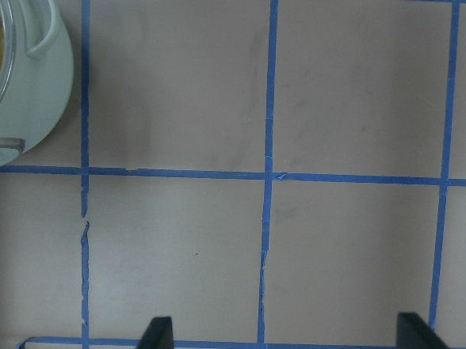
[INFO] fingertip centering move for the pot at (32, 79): Left 9.5 in / up 5.8 in.
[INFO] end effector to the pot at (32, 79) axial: 8.9 in.
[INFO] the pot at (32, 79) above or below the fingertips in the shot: Above.
